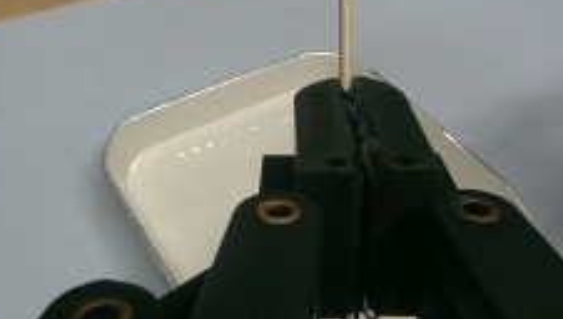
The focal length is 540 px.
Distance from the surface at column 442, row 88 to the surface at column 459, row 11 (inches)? 3.7 inches
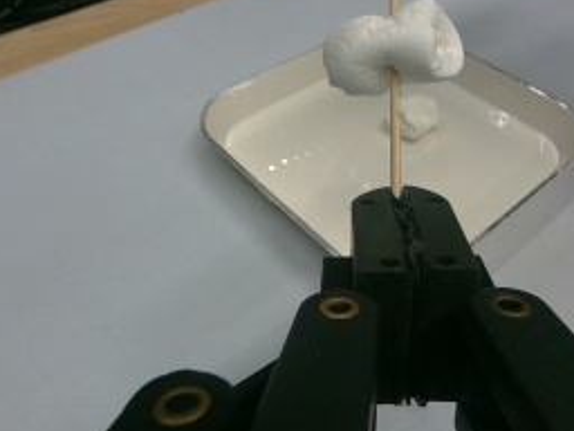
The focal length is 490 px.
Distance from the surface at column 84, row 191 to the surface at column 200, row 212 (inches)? 2.4 inches
